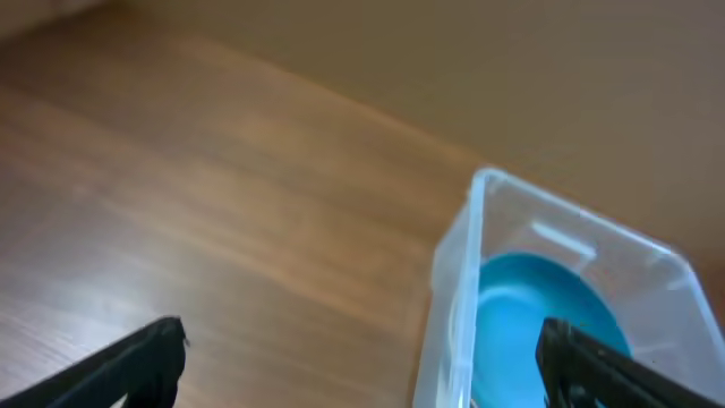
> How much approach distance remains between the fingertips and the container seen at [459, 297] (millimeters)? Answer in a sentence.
Projected onto the approach axis, the distance from the fingertips to the container seen at [459, 297] comes to 163 millimeters.
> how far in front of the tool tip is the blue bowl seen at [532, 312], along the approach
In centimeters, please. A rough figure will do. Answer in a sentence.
The approach-axis offset between the TCP and the blue bowl seen at [532, 312] is 26 centimeters.
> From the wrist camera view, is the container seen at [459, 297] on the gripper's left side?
no
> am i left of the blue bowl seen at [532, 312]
yes
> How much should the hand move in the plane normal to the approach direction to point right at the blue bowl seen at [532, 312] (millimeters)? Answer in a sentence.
Move the gripper 199 millimeters to the right and 230 millimeters down.
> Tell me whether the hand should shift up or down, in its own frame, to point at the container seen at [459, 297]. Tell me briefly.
It's down.
